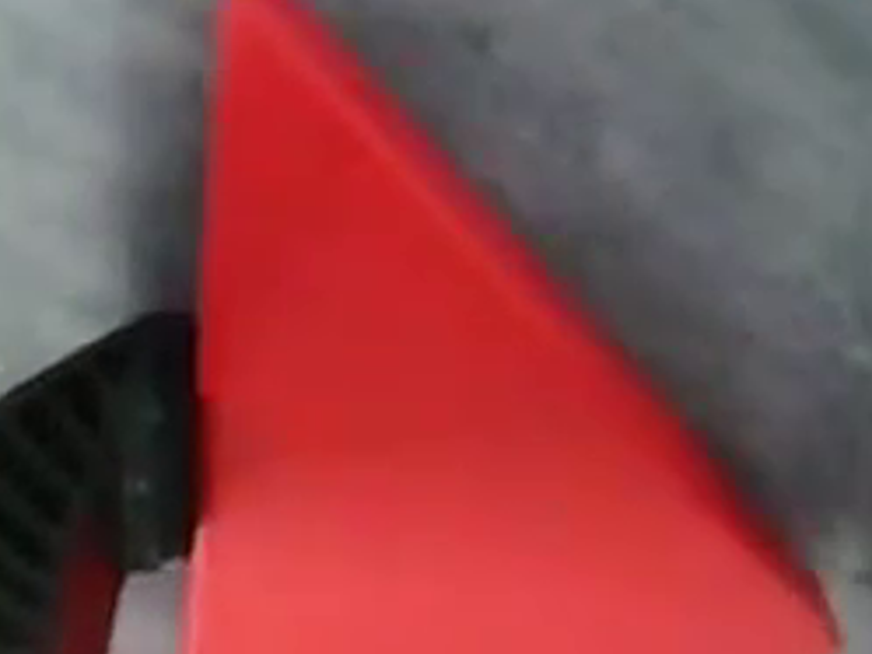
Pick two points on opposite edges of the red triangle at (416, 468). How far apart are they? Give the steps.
True span ≈ 3.7 cm
Edge pixels: (205, 457), (726, 486)
Span in the image = √((726 - 205)² + (486 - 457)²) = 522 px
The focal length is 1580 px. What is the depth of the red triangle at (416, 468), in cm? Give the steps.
Distance from the camera = focal length × true span / span in the image = 1580 × 3.7 / 522 = 11.2 cm
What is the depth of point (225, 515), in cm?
11.5
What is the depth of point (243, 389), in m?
0.11
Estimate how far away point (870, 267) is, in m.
0.11
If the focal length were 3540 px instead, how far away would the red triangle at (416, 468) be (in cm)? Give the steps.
Distance from the camera = focal length × true span / span in the image = 3540 × 3.7 / 522 = 25.1 cm
